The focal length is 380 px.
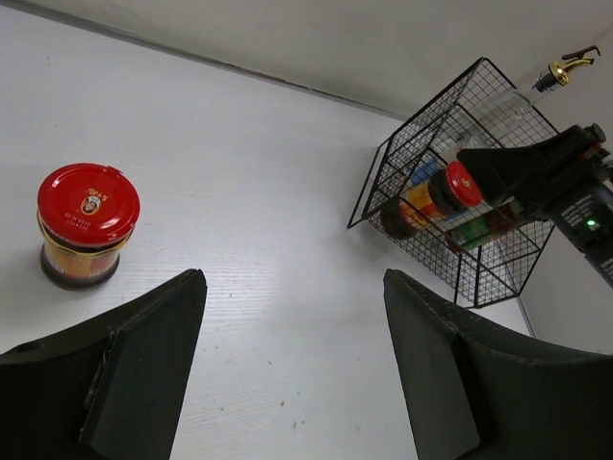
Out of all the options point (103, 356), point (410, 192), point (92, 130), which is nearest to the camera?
point (103, 356)

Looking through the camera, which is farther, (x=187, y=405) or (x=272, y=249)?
(x=272, y=249)

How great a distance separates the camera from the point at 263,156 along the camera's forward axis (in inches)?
21.92

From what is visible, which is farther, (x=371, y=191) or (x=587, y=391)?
(x=371, y=191)

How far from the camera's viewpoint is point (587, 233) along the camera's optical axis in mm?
342

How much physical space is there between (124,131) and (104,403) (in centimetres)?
45.2

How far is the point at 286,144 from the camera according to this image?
1.942 ft

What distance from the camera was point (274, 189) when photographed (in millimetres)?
542

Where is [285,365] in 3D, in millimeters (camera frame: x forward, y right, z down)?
(437, -25, 158)

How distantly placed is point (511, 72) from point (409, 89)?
8.76 inches

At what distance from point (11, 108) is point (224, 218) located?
0.827 ft

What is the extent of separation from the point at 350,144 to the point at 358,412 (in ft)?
1.436

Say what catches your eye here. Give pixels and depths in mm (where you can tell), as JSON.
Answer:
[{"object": "red-lidded jar", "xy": [88, 225], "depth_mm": 266}, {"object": "wire basket", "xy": [431, 124]}]

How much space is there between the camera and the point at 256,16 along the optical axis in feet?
1.813

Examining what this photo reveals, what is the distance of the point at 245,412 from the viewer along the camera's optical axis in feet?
1.287

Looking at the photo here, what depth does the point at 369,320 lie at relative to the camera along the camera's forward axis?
530mm

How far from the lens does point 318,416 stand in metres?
0.432

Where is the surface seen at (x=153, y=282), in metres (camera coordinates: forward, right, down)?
(0.400, -0.163, 0.056)
